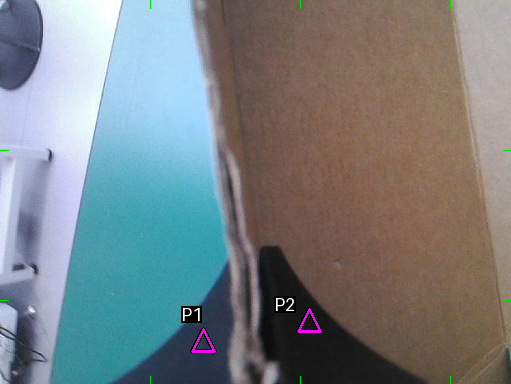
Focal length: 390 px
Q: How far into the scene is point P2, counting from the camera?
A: About 77mm.
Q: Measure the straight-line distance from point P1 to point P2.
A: Roughly 21mm.
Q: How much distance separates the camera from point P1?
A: Depth: 71mm.
